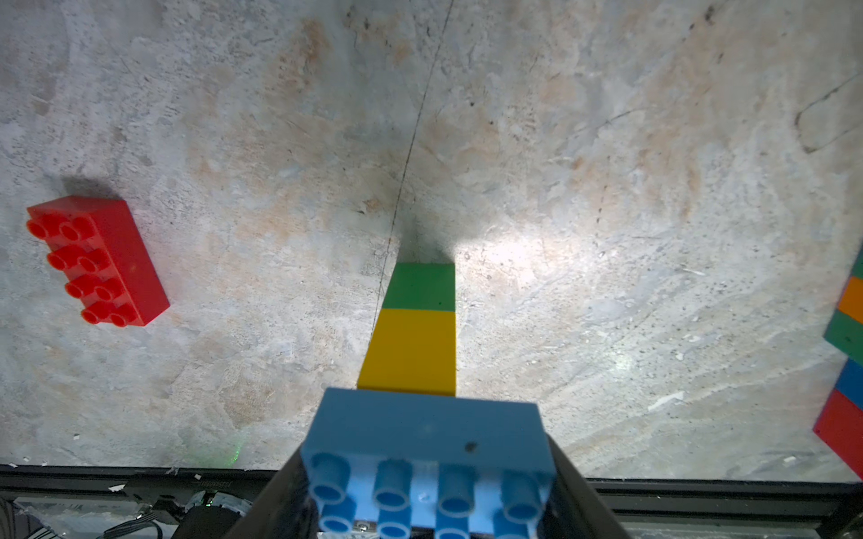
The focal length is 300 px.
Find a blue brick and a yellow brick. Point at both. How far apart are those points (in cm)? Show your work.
Blue brick: at (420, 444), depth ≈ 7.6 cm
Yellow brick: at (409, 364), depth ≈ 10.0 cm
Offset in the image plane ≈ 1.3 cm
Depth offset = 10.0 − 7.6 = 2.4 cm
Distance = √(offset in the image plane² + depth offset²) = √(1.3² + 2.4²) = 2.7 cm
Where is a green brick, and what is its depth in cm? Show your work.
Position in the image: (420, 289)
Edge pixels: (388, 286), (454, 288)
Span in the image = √((454 − 388)² + (288 − 286)²) = 66 px
Real span ≈ 3.0 cm
Distance from the camera = focal length × real span / span in the image = 300 × 3.0 / 66 = 13.6 cm
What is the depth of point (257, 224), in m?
0.156
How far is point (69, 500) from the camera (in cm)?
32.5
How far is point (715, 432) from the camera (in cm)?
20.1
